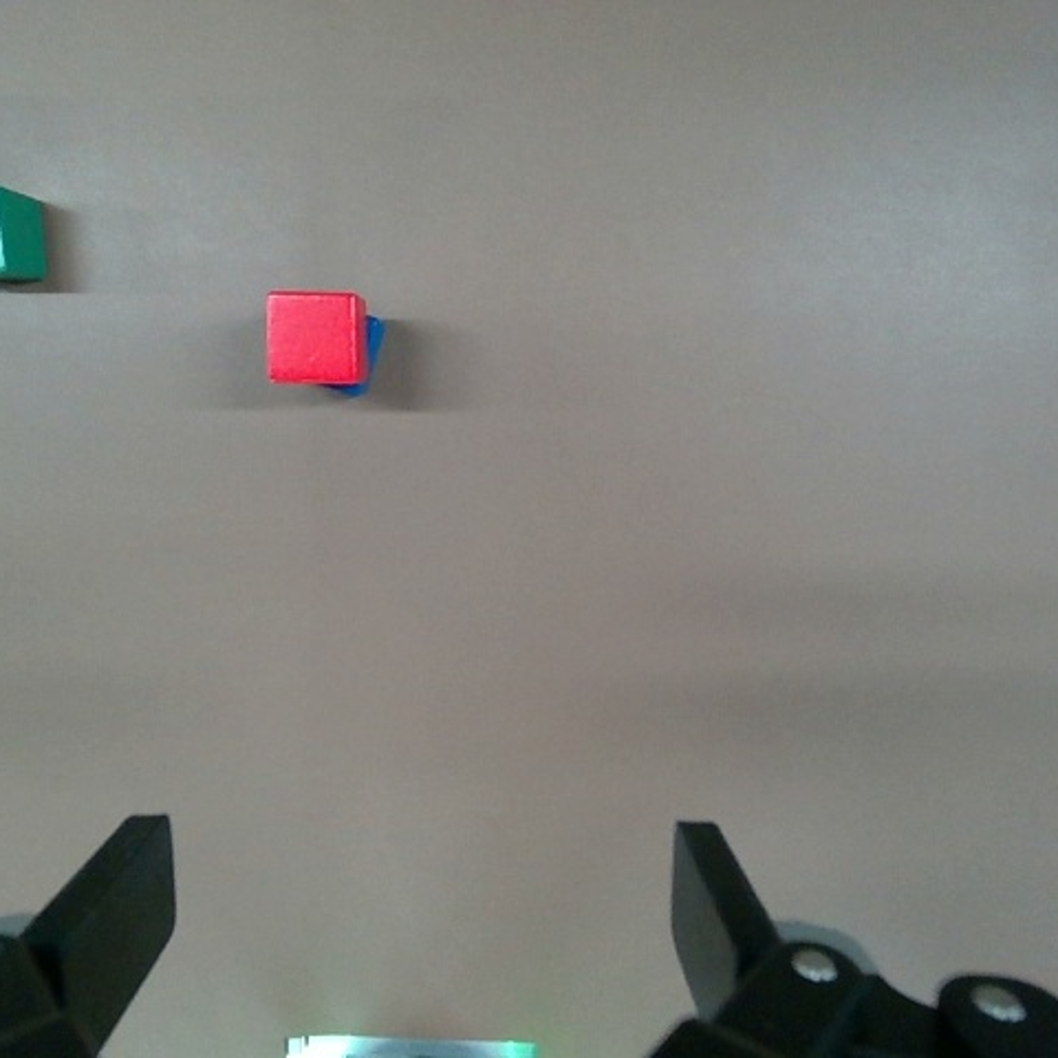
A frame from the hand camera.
### Hey, can you tell me if the red block at (314, 325) is wider than 90 millimetres?
[A] Yes [B] No
[B]

### If we moved the red block at (314, 325) instead of the camera, which way sideways would it need to go to be horizontally centred in the photo?
[A] left [B] right
[B]

